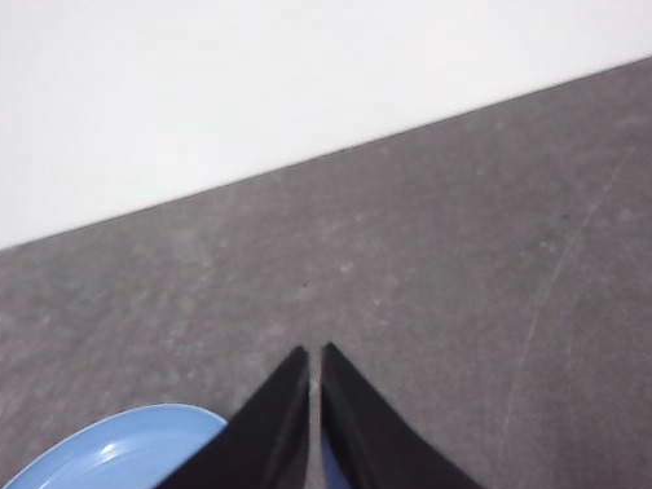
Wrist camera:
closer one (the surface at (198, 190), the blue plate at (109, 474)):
the blue plate at (109, 474)
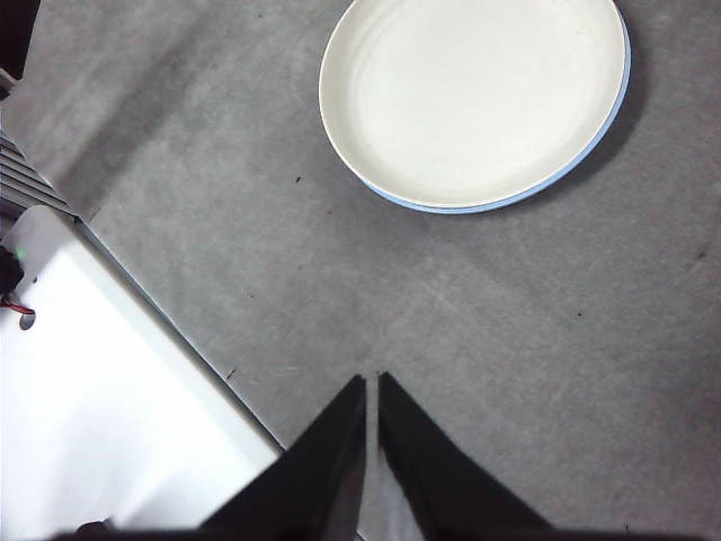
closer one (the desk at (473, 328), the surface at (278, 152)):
the desk at (473, 328)
